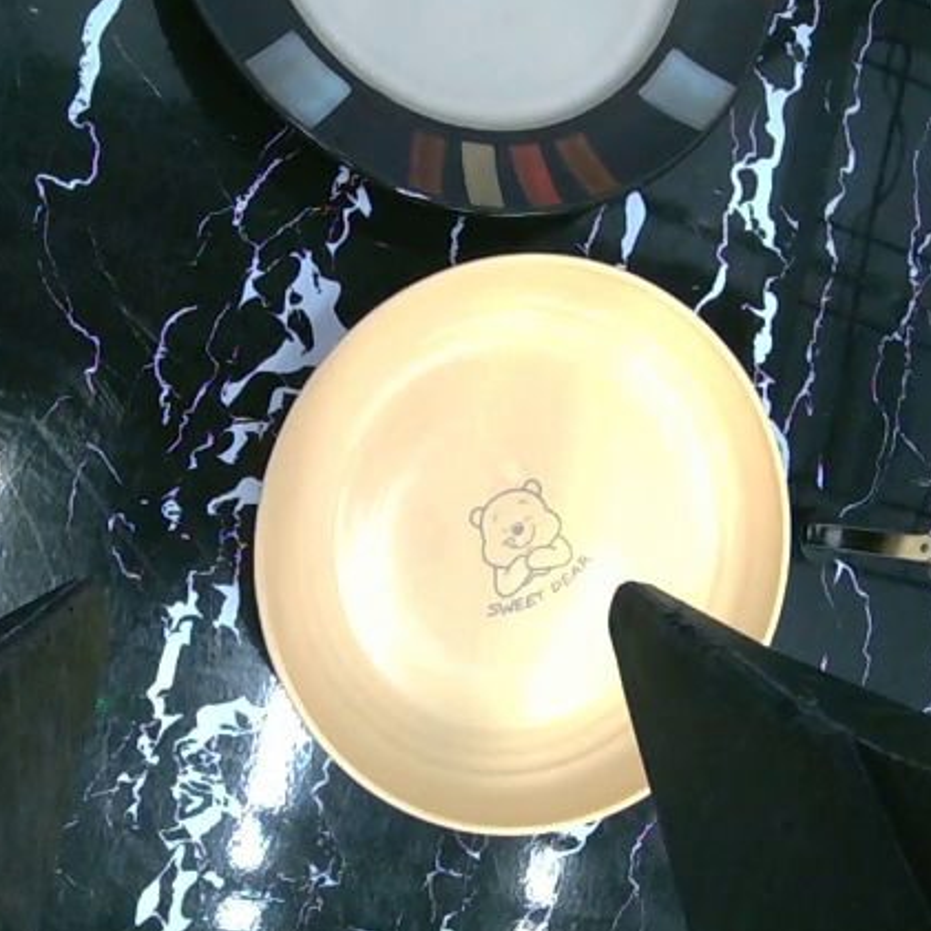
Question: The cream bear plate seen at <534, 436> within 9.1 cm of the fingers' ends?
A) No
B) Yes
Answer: A) No

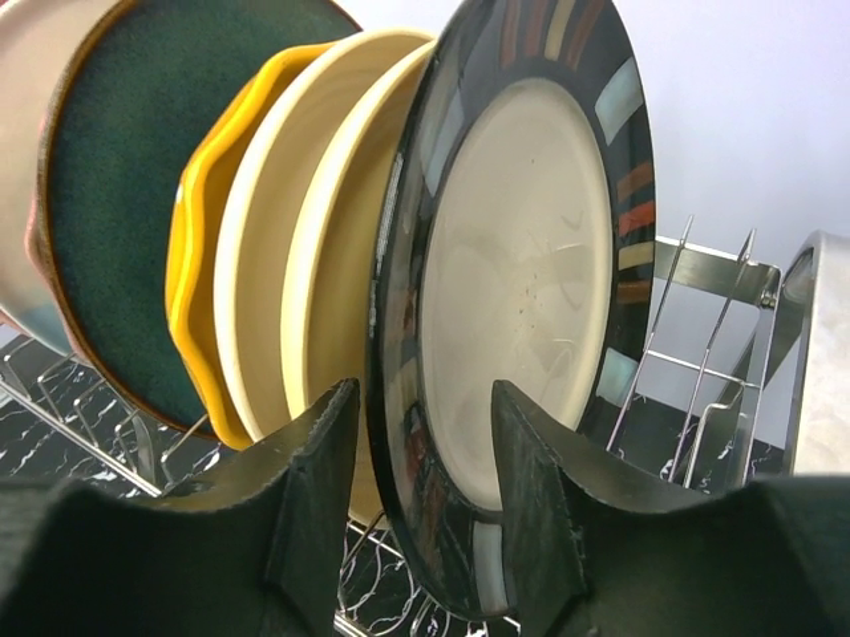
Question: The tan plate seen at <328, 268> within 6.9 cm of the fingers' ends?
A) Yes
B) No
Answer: A) Yes

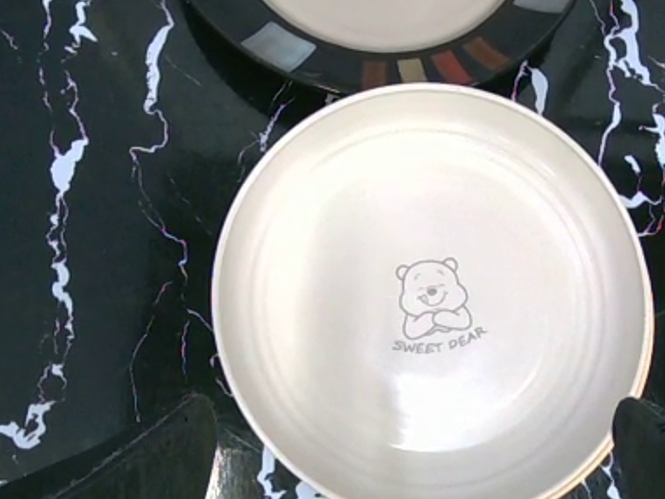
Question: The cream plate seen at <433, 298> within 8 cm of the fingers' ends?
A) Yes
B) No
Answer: B) No

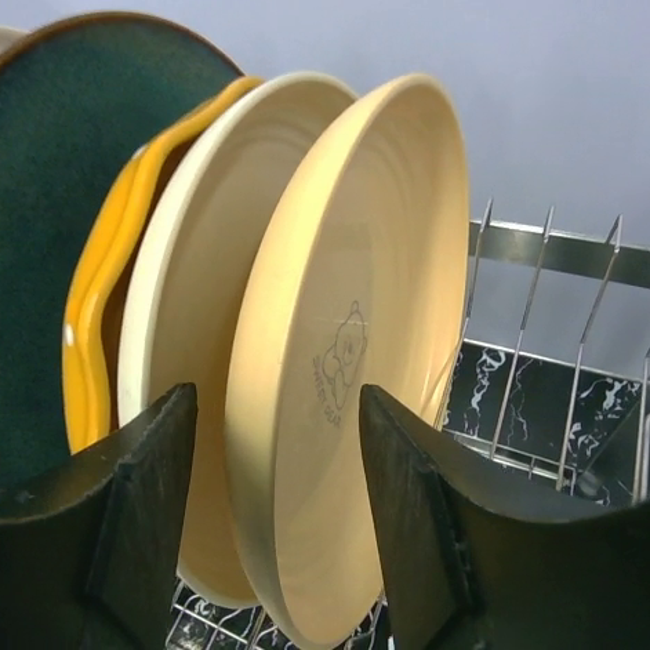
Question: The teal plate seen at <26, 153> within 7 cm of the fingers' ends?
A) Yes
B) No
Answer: B) No

